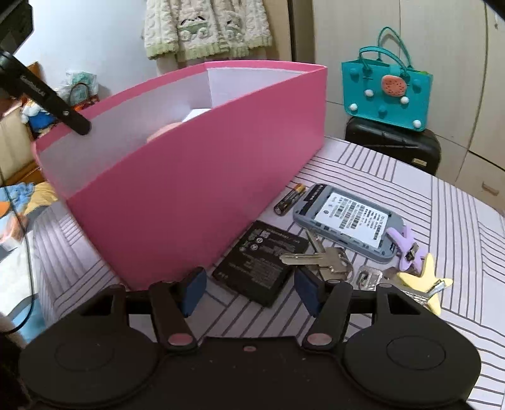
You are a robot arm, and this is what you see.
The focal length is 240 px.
The real width of the black battery is roughly 5.1 cm.
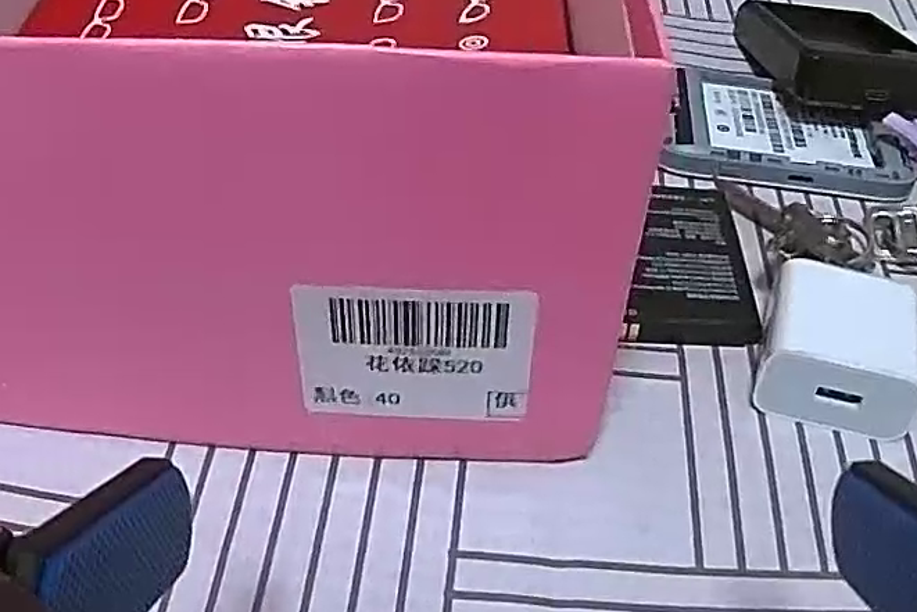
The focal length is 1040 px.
The real width of the barcode label is roughly 5.2 cm.
